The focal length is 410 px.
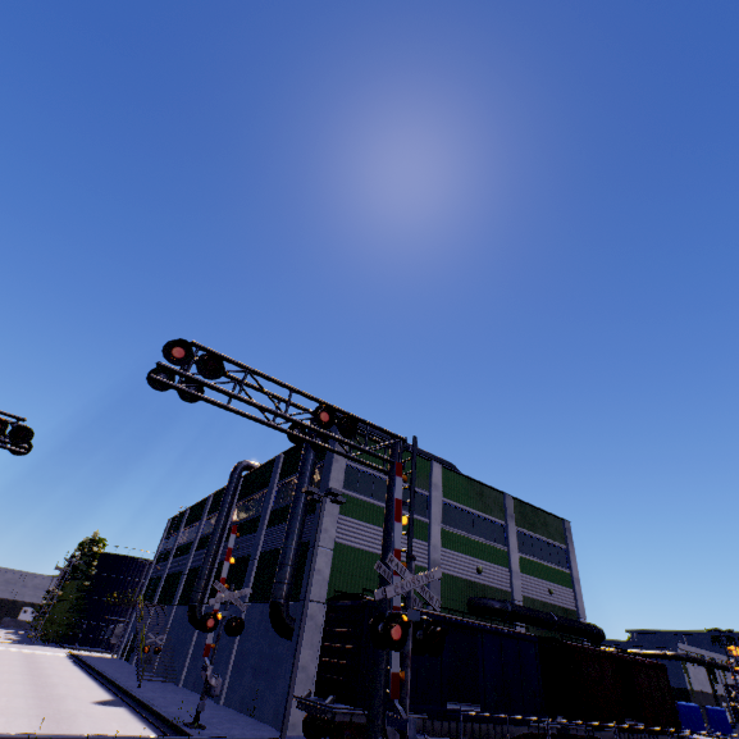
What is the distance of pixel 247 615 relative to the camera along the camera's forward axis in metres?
24.6

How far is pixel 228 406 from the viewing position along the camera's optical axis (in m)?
11.1

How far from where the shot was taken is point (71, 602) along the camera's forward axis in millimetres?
56908

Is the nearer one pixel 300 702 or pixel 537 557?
pixel 300 702

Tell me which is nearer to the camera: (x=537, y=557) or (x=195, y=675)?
(x=195, y=675)

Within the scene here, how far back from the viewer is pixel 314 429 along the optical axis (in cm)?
1155

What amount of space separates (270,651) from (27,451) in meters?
15.0

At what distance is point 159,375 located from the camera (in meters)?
10.8

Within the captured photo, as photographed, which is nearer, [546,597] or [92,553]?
[546,597]

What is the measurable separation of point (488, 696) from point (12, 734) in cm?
1720

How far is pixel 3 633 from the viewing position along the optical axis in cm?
6709

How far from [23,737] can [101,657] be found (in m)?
41.5

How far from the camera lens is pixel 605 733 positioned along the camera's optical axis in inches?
845

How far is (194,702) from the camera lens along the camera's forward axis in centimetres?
2192

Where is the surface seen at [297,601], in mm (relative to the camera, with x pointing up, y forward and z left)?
(-12142, 20559, 3634)

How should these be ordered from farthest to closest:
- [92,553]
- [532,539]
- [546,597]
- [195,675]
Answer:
[92,553] → [532,539] → [546,597] → [195,675]

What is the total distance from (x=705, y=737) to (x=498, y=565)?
185 ft

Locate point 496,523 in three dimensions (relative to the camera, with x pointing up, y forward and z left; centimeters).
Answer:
(-1224, 3092, -958)

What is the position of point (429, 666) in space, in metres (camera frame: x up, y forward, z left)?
(-12.62, 16.81, -2.48)

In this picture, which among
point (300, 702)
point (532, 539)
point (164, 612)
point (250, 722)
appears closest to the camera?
point (300, 702)

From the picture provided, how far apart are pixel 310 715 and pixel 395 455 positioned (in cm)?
1119

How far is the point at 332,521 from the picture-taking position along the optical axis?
73.4ft

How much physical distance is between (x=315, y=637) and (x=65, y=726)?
9.65 meters
